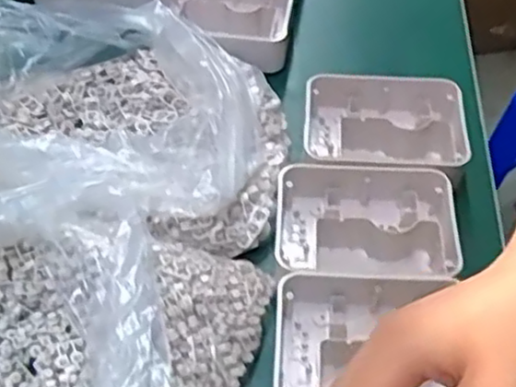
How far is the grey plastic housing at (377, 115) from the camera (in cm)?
57.4
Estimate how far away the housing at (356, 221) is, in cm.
51.4
